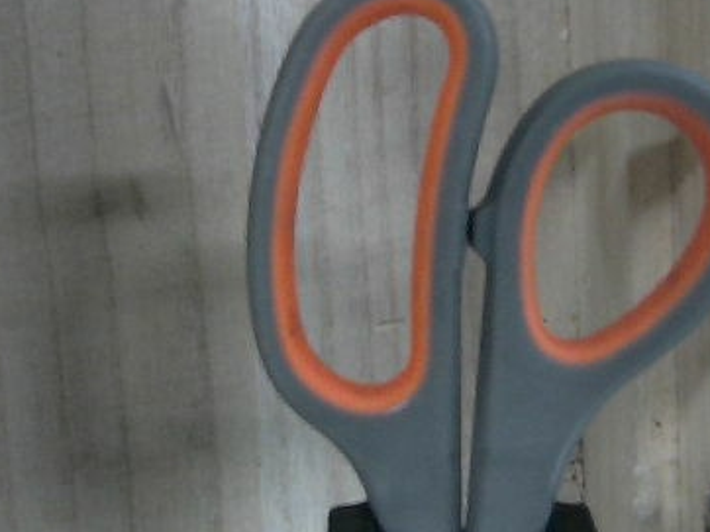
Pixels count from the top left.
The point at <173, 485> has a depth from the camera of 21.7cm.
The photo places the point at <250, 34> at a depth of 20.5cm.
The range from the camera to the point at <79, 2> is 20.3cm.
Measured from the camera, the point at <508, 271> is 13.8cm away.
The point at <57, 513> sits 21.6cm from the camera.
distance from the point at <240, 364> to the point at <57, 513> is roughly 5.5cm
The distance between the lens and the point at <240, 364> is 21.4cm.
